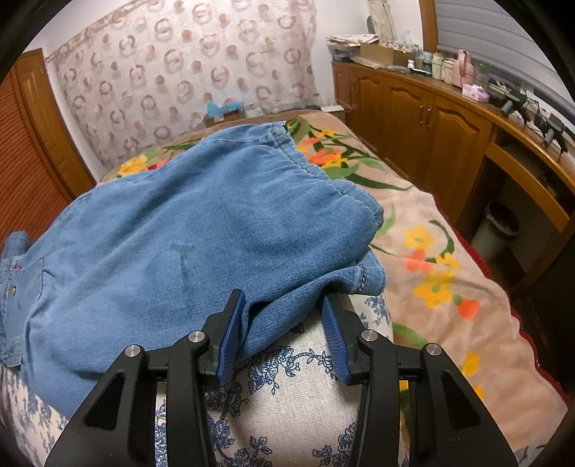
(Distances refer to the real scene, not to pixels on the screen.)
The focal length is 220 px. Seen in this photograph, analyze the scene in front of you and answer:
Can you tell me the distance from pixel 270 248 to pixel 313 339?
6.0 cm

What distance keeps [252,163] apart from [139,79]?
1923 mm

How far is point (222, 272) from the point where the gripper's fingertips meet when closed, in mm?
40

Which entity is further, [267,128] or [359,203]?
[267,128]

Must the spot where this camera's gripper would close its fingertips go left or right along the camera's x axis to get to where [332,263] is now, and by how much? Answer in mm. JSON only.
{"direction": "right", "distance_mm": 27}

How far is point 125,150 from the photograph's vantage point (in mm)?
1573

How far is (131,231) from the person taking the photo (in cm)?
17.5

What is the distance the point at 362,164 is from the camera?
0.653 m

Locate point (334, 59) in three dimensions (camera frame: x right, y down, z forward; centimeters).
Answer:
(46.0, -155.0, 141.2)

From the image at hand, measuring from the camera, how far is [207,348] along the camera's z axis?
0.071 metres

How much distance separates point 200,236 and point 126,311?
0.252 feet

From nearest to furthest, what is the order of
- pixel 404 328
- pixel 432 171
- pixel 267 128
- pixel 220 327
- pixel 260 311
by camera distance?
1. pixel 220 327
2. pixel 260 311
3. pixel 267 128
4. pixel 404 328
5. pixel 432 171

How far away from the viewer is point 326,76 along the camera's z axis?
1548mm

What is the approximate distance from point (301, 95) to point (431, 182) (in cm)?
129.8

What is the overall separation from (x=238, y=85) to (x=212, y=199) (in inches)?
71.40

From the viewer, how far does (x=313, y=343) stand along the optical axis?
0.370 ft

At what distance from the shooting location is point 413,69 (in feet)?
2.868

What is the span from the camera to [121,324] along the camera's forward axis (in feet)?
0.356

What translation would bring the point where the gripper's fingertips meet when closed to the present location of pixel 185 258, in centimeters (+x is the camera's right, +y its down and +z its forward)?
(-6.6, -2.3, 1.1)

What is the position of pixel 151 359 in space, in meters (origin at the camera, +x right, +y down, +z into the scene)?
(-0.048, 0.045, 0.062)

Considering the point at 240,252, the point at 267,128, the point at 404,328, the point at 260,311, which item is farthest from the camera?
the point at 404,328

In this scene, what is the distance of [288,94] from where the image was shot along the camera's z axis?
160.1 cm

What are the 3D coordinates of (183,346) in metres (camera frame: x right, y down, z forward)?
(-0.035, 0.039, 0.068)

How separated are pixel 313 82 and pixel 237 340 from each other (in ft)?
6.682

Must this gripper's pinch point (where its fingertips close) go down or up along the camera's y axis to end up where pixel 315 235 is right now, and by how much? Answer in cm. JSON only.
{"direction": "up", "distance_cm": 3.8}

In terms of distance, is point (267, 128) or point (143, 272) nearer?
point (143, 272)

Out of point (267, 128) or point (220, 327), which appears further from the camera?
point (267, 128)
